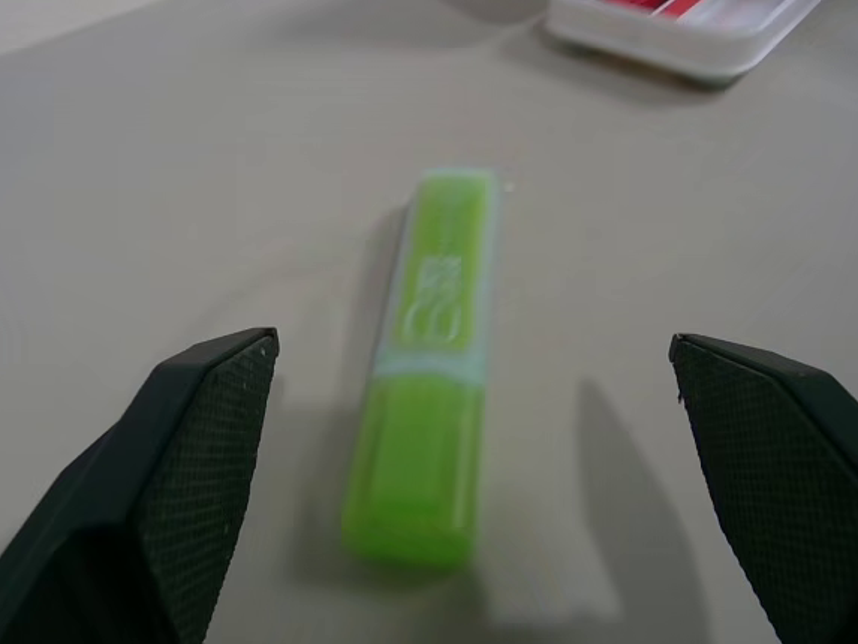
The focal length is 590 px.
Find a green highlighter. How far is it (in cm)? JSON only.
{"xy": [412, 494], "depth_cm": 9.9}
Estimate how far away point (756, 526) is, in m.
0.076
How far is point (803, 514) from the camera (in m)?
0.068
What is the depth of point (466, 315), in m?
0.127
